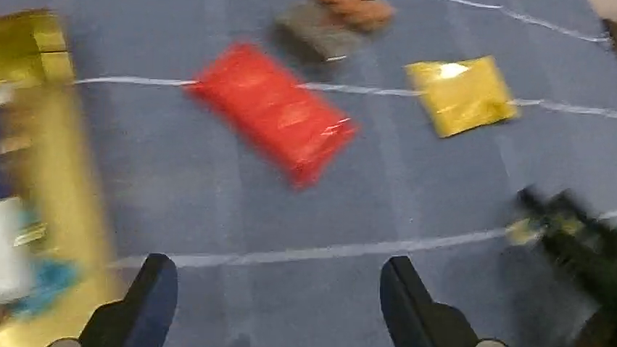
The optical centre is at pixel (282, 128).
<question>Identify the red packet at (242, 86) and give its position relative to the camera as x, y, z in cm, using the axes x forward, y left, z up.</question>
<answer>(30.3, 2.3, 4.0)</answer>
